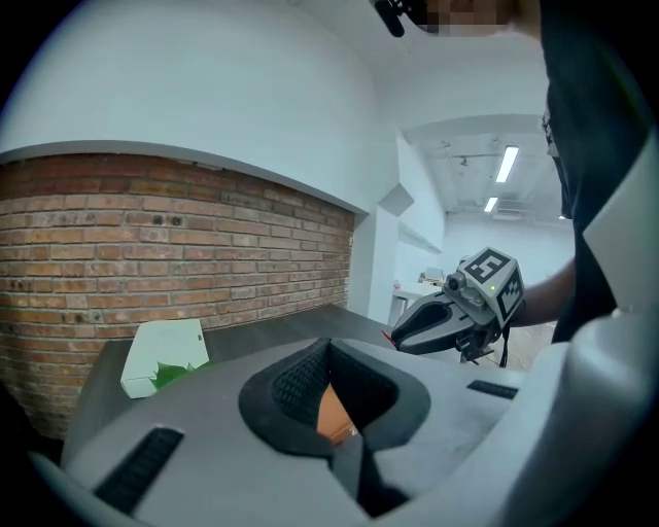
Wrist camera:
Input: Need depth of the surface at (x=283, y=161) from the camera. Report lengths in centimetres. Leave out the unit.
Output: 59.6
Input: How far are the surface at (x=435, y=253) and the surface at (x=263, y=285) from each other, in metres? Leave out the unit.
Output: 5.311
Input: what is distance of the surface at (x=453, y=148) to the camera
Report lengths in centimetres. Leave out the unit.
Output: 208.5
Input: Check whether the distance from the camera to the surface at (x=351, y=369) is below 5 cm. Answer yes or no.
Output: No
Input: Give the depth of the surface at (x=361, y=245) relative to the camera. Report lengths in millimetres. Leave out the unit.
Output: 1198
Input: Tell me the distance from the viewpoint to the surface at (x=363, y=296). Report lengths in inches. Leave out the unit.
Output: 46.7
